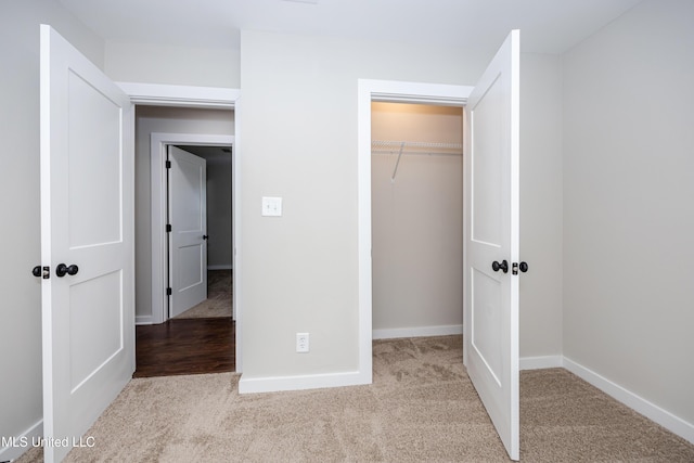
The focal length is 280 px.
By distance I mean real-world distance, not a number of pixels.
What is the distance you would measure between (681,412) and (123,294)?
3.24 metres

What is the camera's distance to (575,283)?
2031mm

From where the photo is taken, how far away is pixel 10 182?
53.5 inches

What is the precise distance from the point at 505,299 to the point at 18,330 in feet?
7.77

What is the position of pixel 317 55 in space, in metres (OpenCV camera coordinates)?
(-0.20, -1.15, 1.86)

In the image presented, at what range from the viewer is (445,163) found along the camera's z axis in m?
2.72

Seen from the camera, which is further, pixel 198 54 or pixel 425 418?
pixel 198 54

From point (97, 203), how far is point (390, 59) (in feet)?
6.63

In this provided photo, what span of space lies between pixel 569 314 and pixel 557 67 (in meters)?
1.84

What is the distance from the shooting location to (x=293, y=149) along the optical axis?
1.85m

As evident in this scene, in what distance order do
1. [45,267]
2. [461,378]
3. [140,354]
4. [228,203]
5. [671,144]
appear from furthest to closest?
[228,203], [140,354], [461,378], [671,144], [45,267]

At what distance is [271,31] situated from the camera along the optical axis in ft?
5.96

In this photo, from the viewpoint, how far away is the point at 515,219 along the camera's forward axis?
4.28ft

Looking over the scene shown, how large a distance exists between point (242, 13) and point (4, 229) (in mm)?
1653

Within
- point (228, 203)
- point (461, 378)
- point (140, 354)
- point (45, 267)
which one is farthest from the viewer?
point (228, 203)

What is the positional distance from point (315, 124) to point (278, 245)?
2.73ft

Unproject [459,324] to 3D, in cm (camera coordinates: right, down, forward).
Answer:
(109, 91, 276)

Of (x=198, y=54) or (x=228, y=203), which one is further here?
(x=228, y=203)

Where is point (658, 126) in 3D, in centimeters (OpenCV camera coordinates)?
(167, -57, 152)

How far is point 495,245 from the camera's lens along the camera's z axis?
4.97 feet

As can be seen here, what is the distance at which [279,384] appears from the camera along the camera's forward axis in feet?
6.05

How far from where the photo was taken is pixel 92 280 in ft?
5.12

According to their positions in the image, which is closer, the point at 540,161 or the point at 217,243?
the point at 540,161
